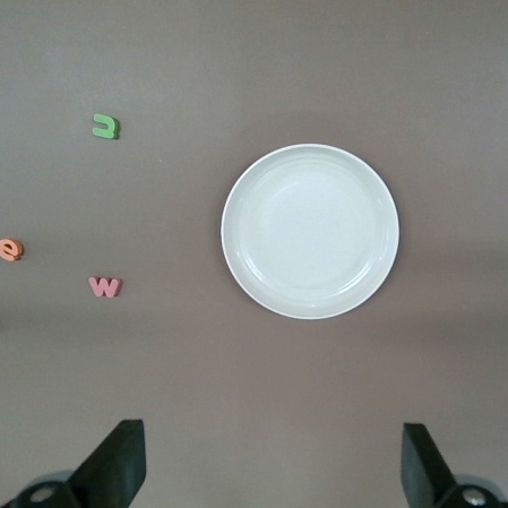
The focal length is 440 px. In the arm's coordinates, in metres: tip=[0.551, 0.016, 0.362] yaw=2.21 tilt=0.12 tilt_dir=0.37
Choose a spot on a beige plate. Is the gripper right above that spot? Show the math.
Beige plate: pixel (309, 231)
Spot straight below the gripper: (303, 252)
Error right in the image ≈ 0.006 m
Error up in the image ≈ 0.025 m
Image right, in the arm's axes = (cos(yaw), sin(yaw)) = (cos(2.21), sin(2.21)) = (-0.597, 0.803)
Image up, in the arm's axes = (-sin(yaw), cos(yaw)) = (-0.803, -0.597)
Move = error right · image right + error up · image up = 0.006 · (-0.597, 0.803) + 0.025 · (-0.803, -0.597) = (-0.024, -0.010) m
Target = tip + move = (0.551, 0.016) + (-0.024, -0.010) = (0.527, 0.006) m
Length of the move = √((-0.024)² + (-0.010)²) = 0.026 m
Lined up (within 0.02 m)? 0.026 ≥ 0.02, so no
